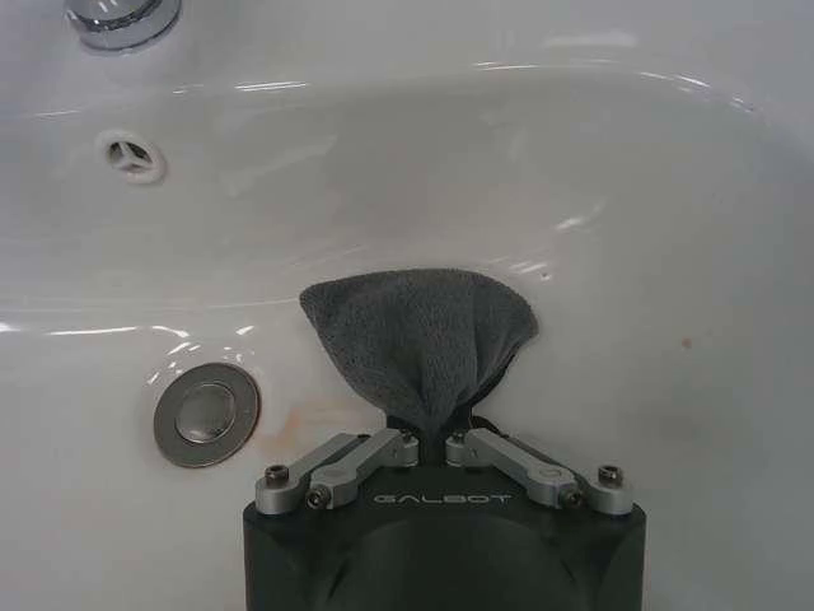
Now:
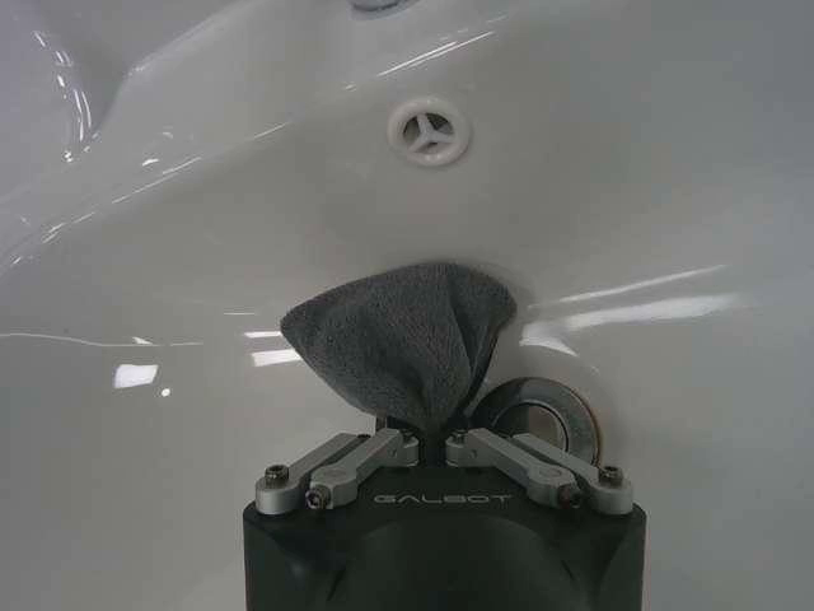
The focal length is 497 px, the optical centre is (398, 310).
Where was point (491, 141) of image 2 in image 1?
[182, 173]
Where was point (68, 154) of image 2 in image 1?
out of view
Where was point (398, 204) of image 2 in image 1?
[109, 208]
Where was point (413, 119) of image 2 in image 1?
[116, 144]
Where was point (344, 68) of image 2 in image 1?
[60, 90]
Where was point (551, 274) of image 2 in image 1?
[239, 280]
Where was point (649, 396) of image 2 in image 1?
[302, 377]
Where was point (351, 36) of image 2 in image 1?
[72, 66]
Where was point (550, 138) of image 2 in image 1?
[226, 178]
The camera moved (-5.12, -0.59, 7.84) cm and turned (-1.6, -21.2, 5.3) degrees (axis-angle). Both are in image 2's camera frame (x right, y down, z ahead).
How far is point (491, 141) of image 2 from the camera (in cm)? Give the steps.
In image 1: (182, 173)
Lens distortion: small
With the camera's turn undone = (182, 173) rotated by (1.6, 21.2, -5.3) degrees = (366, 181)
Disparity in x = 366 - 491 = -125 px
Pixels from centre = 366 - 398 = -32 px
Depth = (focal length * move right - pixels from centre * move ahead) / disparity = (497 * (-5.12) - (-32) * 7.84) / (-125) = (-2544.64 - (-250.88)) / (-125) = -2293.76 / (-125) = 18.4 cm
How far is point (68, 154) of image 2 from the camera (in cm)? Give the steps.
In image 1: out of view, so can't triangulate
Depth by eye: about 26.3 cm
